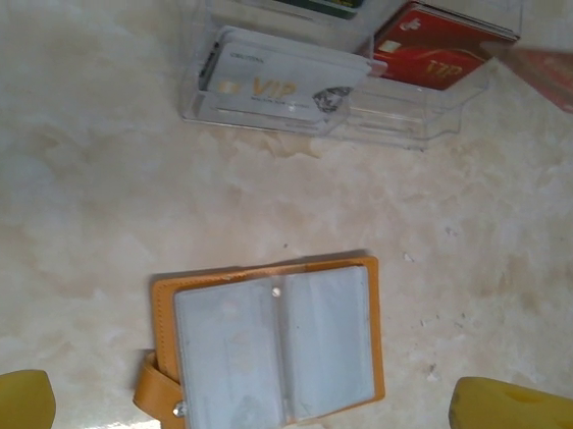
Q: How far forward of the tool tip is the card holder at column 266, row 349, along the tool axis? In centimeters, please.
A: 12.6 centimeters
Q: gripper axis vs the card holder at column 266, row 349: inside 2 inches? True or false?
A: false
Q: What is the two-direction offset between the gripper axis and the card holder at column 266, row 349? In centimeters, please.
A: right: 0.9 centimeters, then down: 9.2 centimeters
